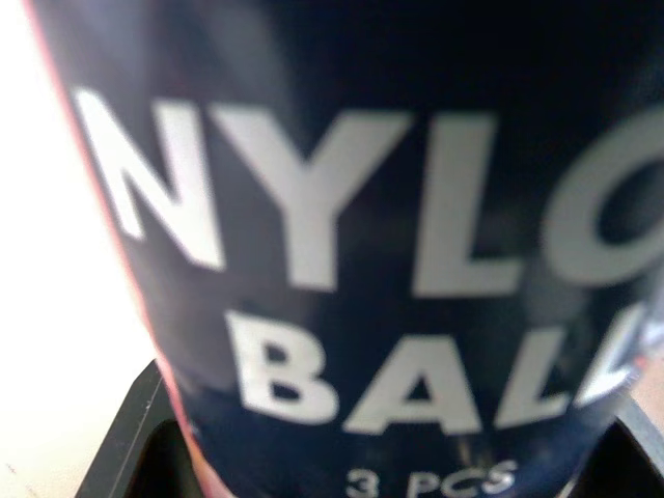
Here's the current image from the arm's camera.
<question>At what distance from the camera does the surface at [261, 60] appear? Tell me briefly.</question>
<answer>Roughly 32 mm.</answer>
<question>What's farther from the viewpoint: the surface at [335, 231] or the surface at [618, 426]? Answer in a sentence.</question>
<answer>The farther one is the surface at [618, 426].</answer>
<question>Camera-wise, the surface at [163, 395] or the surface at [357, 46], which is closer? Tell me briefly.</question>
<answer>Looks like the surface at [357, 46].</answer>
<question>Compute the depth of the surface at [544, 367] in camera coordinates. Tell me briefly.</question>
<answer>Estimated at 47 mm.</answer>
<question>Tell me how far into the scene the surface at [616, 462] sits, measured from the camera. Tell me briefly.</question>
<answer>About 63 mm.</answer>
